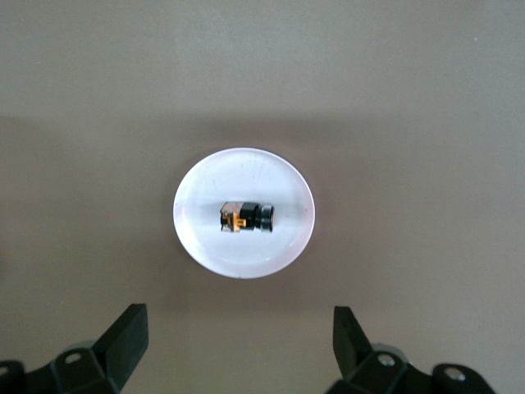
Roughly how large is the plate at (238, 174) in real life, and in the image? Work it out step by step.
Real size ≈ 18.6 cm
Opposite edges: (173, 213), (314, 213)
Apparent size = 314 − 173 = 141 px
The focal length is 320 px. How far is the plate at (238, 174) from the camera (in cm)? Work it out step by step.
Distance = focal length × real size / apparent size = 320 × 18.6 / 141 = 42.2 cm
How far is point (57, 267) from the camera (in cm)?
46.0
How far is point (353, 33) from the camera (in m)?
0.36
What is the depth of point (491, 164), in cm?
41.4
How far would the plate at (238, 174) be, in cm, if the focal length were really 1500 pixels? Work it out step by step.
Distance = focal length × real size / apparent size = 1500 × 18.6 / 141 = 197.9 cm
